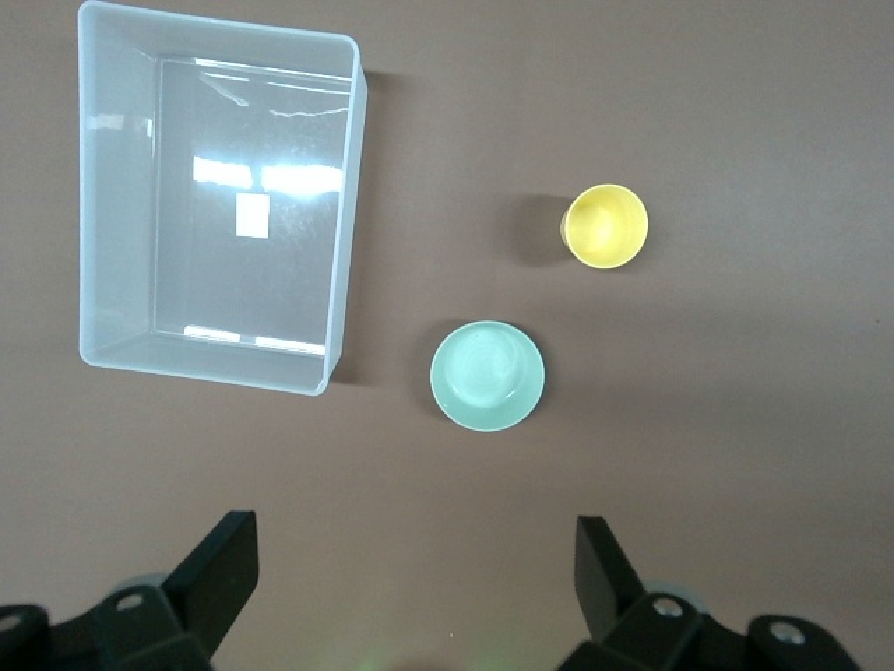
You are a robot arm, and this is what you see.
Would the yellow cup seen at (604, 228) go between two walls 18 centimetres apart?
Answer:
Yes
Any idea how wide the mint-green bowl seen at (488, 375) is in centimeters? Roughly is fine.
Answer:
Around 13 centimetres
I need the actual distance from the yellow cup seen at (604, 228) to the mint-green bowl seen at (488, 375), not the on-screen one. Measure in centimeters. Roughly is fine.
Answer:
Around 20 centimetres
